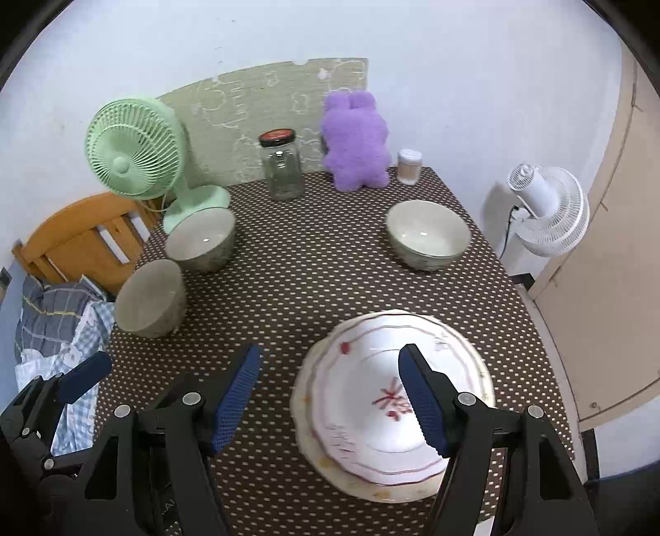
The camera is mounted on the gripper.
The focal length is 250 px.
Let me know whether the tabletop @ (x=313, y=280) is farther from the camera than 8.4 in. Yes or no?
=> yes
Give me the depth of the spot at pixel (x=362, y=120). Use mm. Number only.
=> 427
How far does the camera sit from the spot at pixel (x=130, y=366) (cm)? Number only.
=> 29.0
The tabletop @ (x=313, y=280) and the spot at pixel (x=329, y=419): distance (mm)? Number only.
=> 209
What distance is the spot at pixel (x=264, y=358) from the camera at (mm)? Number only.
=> 303
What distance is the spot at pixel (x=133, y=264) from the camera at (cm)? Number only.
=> 68.9
